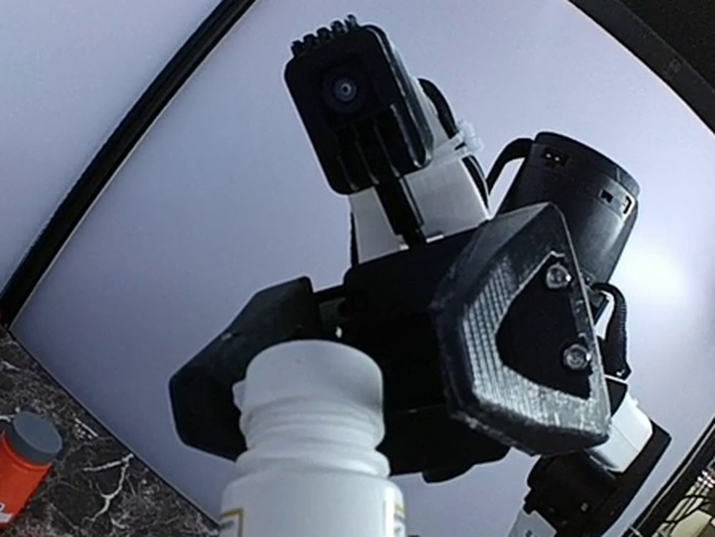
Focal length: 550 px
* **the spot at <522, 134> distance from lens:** 76 cm
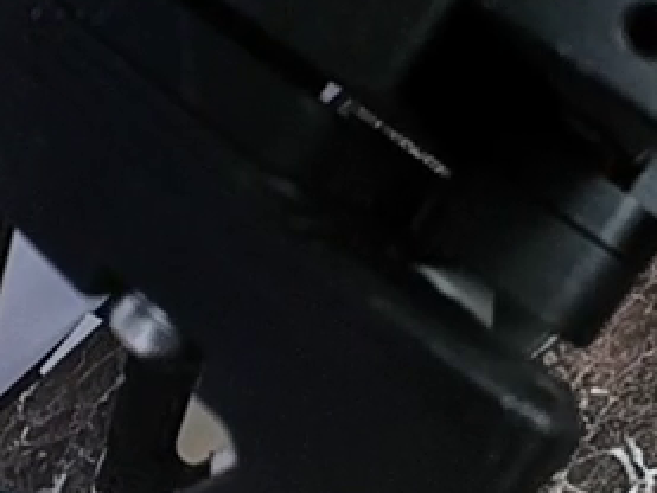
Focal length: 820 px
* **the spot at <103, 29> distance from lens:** 5 cm
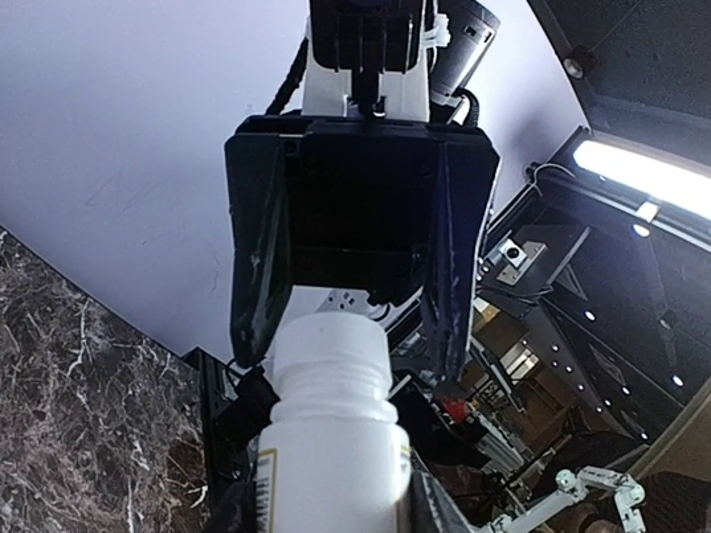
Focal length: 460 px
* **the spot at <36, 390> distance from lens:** 41 cm
